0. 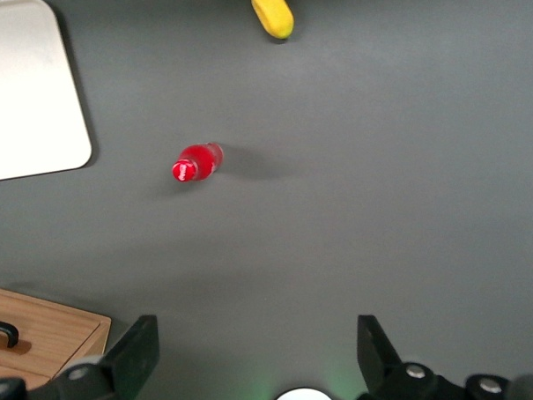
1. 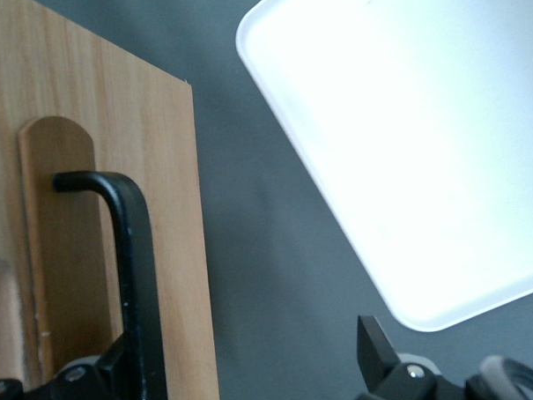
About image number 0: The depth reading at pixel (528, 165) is 0.623 m.
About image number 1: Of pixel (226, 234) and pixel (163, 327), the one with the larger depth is pixel (226, 234).
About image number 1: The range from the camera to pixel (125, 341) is 0.116 m.
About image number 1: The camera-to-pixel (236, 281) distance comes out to 0.407 m.
